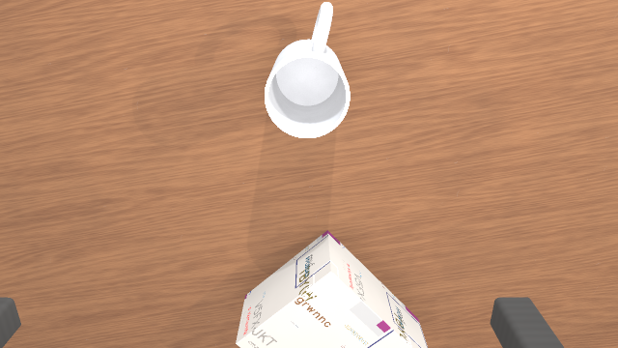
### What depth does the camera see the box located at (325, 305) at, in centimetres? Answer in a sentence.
Looking through the camera, the box located at (325, 305) is about 45.0 cm away.

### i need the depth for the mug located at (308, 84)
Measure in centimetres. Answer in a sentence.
In camera coordinates, the mug located at (308, 84) has a depth of 44.5 cm.

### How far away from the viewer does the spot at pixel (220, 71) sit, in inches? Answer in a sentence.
The spot at pixel (220, 71) sits 17.5 in from the camera.

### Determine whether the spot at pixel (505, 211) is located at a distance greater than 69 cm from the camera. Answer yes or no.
No

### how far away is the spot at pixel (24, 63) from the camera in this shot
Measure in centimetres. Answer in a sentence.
Measured from the camera, the spot at pixel (24, 63) is 44.0 cm away.

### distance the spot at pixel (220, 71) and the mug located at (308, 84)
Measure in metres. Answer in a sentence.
The straight-line distance between the spot at pixel (220, 71) and the mug located at (308, 84) is 0.086 m.

